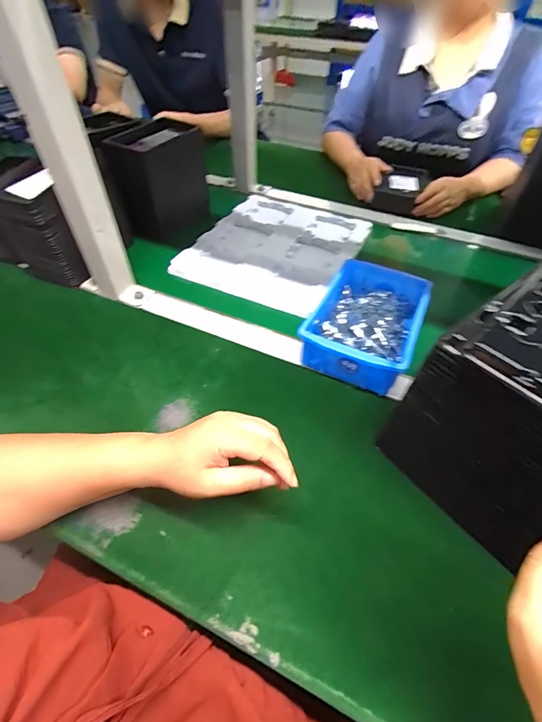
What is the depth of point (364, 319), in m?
0.455
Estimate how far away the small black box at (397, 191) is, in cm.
80.4
